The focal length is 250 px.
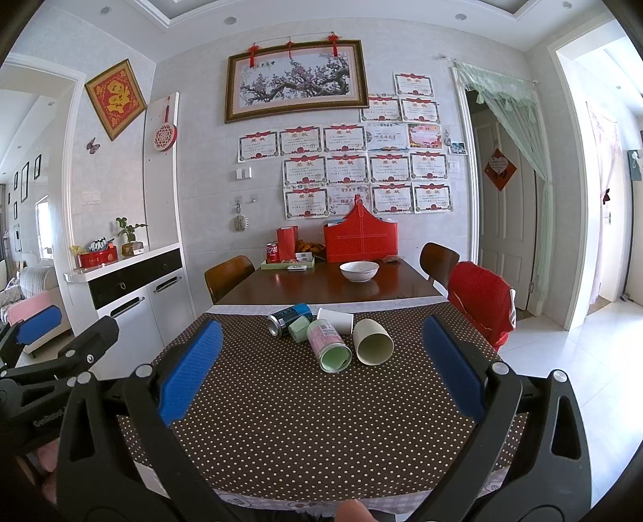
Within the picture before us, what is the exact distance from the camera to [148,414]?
0.149 feet

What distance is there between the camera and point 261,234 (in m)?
1.620

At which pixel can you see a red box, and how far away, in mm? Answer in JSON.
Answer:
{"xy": [361, 237], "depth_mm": 1379}

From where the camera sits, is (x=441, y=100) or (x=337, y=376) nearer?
(x=337, y=376)

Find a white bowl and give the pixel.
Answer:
[359, 271]

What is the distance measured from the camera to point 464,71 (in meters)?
1.269

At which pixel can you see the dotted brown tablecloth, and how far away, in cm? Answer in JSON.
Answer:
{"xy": [306, 418], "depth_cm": 34.1}

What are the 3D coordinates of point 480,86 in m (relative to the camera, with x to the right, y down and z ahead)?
(1.188, -1.222, 1.282)

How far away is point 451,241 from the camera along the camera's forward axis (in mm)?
1558

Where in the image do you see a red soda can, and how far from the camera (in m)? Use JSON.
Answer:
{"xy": [272, 253], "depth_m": 1.439}

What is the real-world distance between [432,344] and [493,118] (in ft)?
9.122

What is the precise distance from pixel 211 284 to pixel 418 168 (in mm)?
1396

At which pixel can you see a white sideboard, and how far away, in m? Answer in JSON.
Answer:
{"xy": [133, 285], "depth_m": 1.108}

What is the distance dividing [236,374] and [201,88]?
76.63 inches

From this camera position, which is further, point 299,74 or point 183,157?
point 183,157

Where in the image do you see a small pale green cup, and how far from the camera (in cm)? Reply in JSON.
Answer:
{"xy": [299, 328], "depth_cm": 57.9}

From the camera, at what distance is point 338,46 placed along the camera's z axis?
1327 mm

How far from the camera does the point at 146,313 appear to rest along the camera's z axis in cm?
118.8

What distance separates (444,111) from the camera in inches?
54.70

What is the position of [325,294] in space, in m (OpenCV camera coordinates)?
(0.009, 0.171, 0.925)

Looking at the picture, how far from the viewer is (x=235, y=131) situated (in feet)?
4.923

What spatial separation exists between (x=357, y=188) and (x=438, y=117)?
795mm

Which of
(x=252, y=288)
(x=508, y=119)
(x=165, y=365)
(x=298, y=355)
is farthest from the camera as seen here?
(x=508, y=119)
